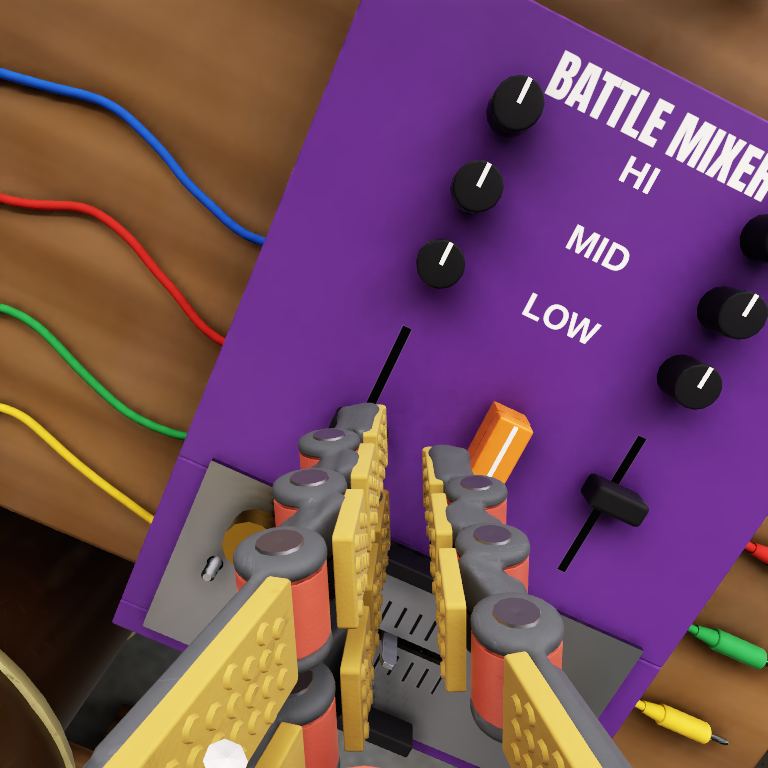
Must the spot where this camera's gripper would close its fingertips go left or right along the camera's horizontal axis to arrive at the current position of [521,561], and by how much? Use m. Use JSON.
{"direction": "right", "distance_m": 0.021}

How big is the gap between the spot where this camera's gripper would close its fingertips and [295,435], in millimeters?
69

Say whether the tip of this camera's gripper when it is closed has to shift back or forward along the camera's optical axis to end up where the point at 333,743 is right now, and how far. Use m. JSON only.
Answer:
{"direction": "back", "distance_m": 0.059}

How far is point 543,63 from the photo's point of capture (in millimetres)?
189

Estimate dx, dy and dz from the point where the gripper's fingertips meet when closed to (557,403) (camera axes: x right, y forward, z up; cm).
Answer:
(5.4, 4.9, 2.5)

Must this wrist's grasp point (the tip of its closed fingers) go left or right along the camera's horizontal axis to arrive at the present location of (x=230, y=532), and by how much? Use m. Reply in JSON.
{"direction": "left", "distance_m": 0.059}

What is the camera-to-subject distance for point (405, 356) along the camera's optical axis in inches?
8.40

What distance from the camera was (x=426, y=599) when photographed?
0.767 ft

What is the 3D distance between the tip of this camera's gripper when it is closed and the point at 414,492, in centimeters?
6.1

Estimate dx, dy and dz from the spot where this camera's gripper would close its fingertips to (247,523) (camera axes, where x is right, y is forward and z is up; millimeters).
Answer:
(-52, 49, -16)

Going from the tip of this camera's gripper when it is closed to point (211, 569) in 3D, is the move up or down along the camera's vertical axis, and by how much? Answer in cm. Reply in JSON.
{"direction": "down", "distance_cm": 3.6}

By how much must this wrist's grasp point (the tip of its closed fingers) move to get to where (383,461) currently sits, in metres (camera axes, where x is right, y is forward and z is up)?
(-0.006, 0.000, 0.011)

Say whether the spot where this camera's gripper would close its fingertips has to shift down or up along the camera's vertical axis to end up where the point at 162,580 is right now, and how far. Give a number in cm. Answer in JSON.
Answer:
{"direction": "down", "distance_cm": 4.3}

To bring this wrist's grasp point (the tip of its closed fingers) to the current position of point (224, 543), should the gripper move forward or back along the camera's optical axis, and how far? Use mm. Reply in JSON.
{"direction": "forward", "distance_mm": 51}

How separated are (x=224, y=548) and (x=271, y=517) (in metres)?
0.019

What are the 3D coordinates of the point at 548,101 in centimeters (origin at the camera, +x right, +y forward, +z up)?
(5.0, 19.1, 8.6)

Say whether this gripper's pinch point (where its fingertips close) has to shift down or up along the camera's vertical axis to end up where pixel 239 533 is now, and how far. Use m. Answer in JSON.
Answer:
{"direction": "down", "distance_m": 0.020}

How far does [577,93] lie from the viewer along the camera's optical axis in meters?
0.190
